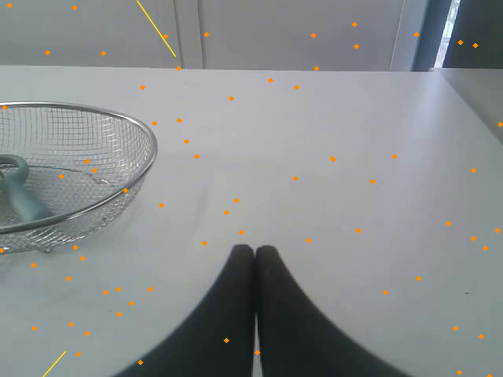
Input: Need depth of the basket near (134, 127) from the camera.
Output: Approximately 41.3 cm.
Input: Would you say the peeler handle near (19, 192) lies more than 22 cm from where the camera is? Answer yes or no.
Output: Yes.
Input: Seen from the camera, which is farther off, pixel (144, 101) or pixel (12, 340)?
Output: Pixel (144, 101).
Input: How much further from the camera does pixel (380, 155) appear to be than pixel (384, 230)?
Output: Approximately 10.8 cm.
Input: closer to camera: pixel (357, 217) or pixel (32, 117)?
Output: Pixel (357, 217).
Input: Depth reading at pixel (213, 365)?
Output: Approximately 6.2 cm.
